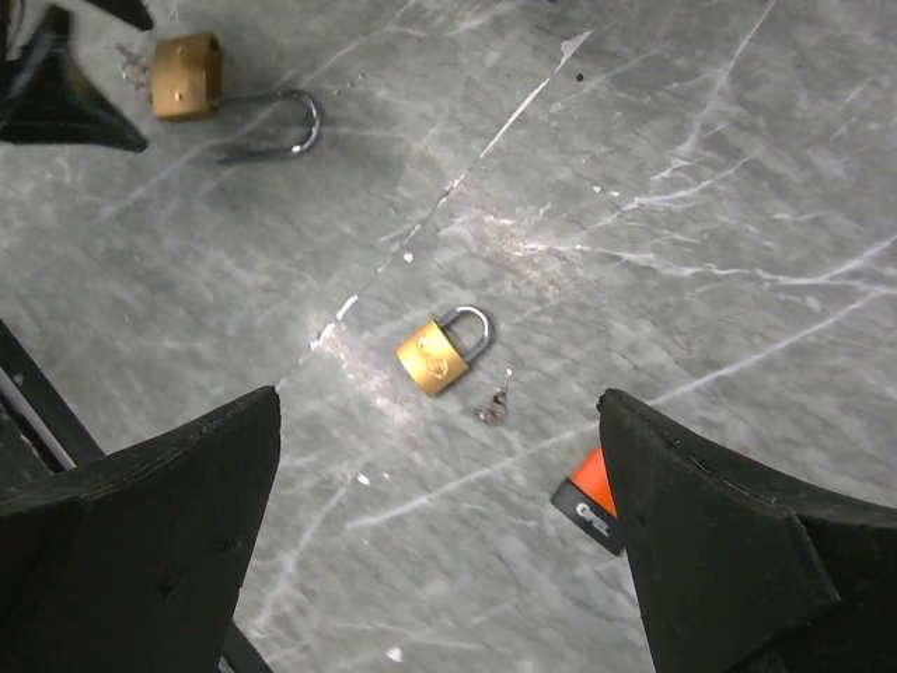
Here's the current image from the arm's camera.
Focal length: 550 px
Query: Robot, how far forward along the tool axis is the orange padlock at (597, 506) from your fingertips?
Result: Approx. 3.5 cm.
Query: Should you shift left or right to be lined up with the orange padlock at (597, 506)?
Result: Pretty sure it's right.
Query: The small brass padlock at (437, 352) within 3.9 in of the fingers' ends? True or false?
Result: false
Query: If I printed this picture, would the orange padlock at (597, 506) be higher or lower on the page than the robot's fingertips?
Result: The orange padlock at (597, 506) is lower in the picture.
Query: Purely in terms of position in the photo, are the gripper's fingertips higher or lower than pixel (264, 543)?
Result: In the photo, the gripper's fingertips appear higher than pixel (264, 543).
